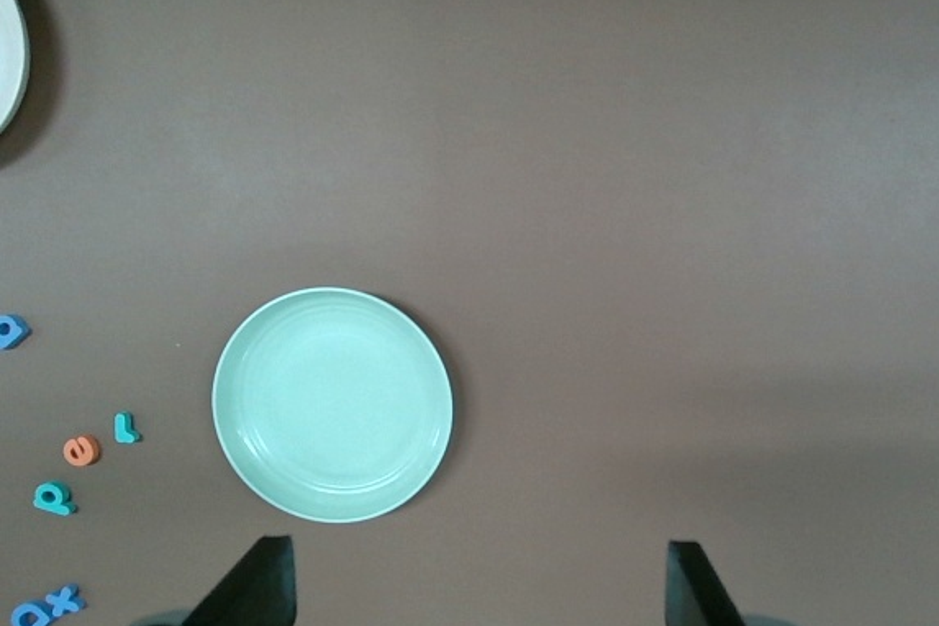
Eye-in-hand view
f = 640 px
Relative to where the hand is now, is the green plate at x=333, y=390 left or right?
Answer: Left, judging by the image.
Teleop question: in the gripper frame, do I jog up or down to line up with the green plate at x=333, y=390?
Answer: Shift down.
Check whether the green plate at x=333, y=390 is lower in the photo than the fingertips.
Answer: No.
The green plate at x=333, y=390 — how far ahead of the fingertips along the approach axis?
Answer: 37.6 cm from the fingertips.
